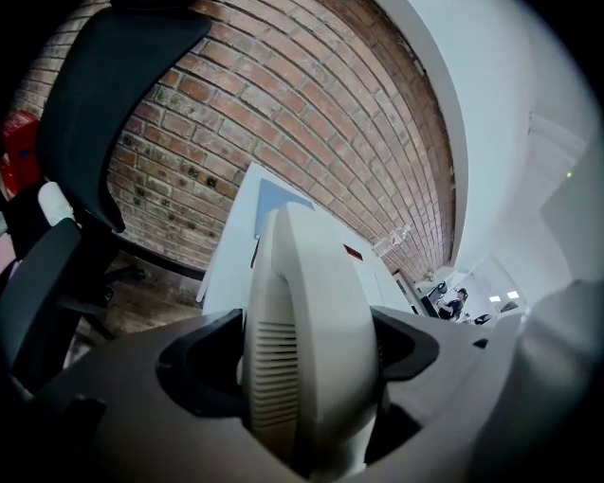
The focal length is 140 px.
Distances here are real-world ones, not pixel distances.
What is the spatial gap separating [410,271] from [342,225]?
4.667 ft

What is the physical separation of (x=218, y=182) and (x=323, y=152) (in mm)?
381

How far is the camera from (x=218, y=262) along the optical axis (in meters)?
0.130

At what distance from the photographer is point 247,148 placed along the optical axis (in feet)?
1.278

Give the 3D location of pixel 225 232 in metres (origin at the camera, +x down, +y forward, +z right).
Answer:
(-0.011, 0.159, -0.091)

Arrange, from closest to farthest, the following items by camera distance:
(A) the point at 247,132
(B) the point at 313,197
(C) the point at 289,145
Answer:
(A) the point at 247,132 → (C) the point at 289,145 → (B) the point at 313,197

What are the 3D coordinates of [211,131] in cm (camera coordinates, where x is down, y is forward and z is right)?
(-33.1, 32.5, -27.0)

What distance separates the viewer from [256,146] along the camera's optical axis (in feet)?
1.286

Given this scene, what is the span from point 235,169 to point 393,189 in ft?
2.298

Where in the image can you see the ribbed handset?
(306,330)

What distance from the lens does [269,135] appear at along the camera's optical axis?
0.378 metres

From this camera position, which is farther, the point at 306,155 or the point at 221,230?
the point at 221,230

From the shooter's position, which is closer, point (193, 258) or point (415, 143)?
point (415, 143)

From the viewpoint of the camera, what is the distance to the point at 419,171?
21.94 inches

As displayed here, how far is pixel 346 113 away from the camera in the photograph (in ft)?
1.185

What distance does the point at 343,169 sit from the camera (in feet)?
1.647

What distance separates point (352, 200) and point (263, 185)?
441 mm

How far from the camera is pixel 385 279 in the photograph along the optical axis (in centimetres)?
56.5
